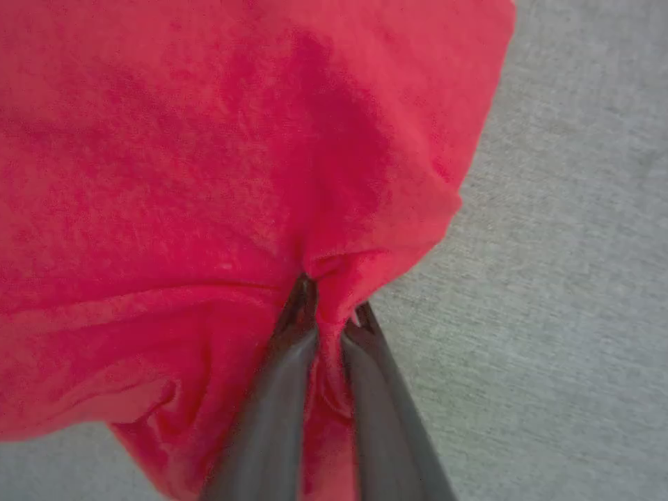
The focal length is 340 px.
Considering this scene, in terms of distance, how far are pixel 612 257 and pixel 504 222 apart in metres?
0.034

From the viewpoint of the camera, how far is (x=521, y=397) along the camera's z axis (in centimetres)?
10.5

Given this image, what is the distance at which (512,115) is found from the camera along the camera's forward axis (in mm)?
104

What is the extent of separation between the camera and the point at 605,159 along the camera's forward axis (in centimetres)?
10.6

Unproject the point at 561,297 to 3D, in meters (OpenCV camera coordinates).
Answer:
(0.068, 0.014, 0.105)

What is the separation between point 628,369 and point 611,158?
6.4cm

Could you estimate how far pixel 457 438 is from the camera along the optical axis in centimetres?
10.5

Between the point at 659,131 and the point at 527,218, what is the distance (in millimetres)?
50

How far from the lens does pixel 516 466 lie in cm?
10.5

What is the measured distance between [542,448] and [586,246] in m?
0.062

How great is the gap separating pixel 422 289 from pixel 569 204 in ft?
0.166

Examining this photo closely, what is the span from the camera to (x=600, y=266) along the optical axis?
10.6 cm

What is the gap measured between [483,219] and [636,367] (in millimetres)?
65

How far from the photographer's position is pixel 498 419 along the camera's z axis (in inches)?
4.13

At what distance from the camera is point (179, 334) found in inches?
3.72

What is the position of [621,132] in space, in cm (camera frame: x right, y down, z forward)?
(8.7, -3.6, 10.6)

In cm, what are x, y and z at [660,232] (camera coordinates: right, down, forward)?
(9.9, -0.5, 10.7)

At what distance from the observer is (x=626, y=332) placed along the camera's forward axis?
106mm
